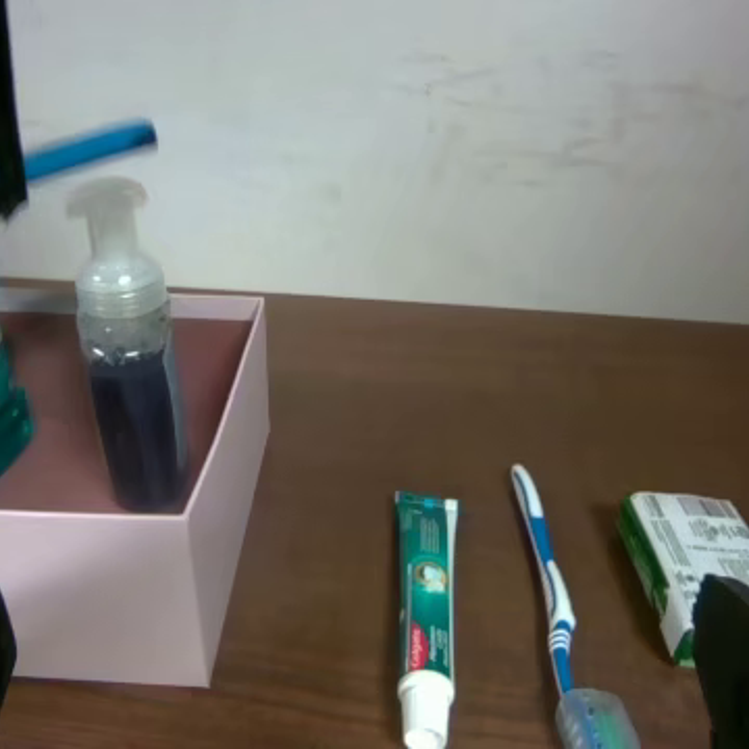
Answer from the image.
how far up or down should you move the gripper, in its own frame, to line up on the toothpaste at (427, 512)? Down by 142 mm.
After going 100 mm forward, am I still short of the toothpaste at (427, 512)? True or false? True.
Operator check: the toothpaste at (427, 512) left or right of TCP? Right.
